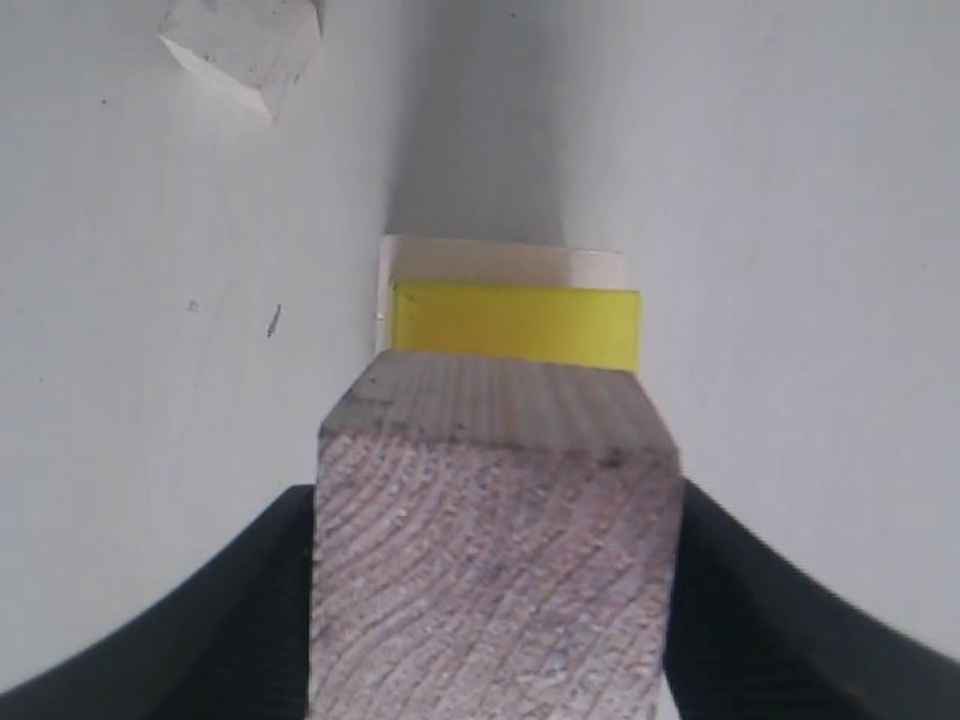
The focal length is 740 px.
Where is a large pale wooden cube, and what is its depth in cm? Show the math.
Pixel: (248, 48)
Opposite edges: (176, 58), (311, 58)
Span in pixels = 311 - 176 = 135 px
Physical span ~ 5.0 cm
Depth = focal length * physical span / span in pixels = 740 * 5.0 / 135 = 27.4 cm
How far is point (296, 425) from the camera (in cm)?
30.7
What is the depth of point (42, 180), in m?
0.292
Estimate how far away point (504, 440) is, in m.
0.102
